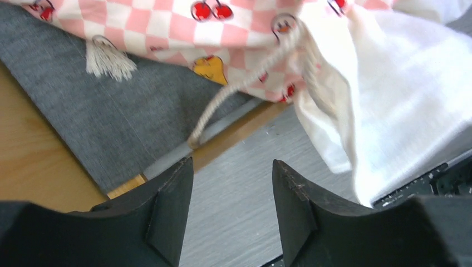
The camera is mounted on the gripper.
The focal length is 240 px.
Gripper pointing at the checkered cloth at (220, 34) with under 3 centimeters of offset from its axis? Yes or no?
no
How far does the hand need to go straight ahead to be even with the checkered cloth at (220, 34), in cm?
approximately 6.3 centimeters
